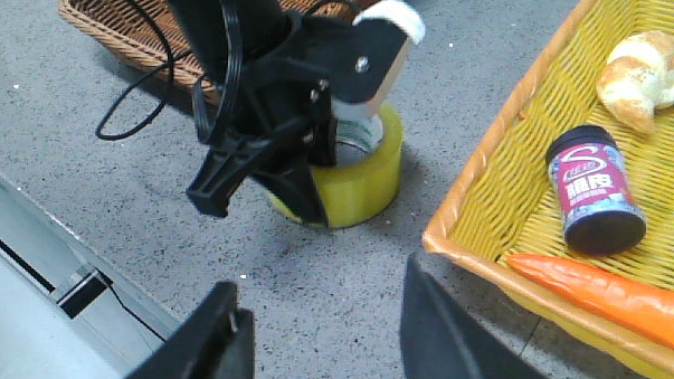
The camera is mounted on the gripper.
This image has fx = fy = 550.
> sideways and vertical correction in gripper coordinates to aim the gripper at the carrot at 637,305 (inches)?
7.0in right, then 4.4in down
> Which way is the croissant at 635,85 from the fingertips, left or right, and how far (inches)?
9.5in right
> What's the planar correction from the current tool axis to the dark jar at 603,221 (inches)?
6.8in right, then 3.2in down
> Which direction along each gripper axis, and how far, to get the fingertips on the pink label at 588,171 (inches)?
6.9in right, then 2.3in down, then 9.5in forward
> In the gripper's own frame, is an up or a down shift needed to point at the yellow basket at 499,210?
down
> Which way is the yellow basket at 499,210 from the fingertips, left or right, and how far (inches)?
4.7in right
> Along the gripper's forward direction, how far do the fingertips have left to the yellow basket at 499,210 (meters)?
0.237m
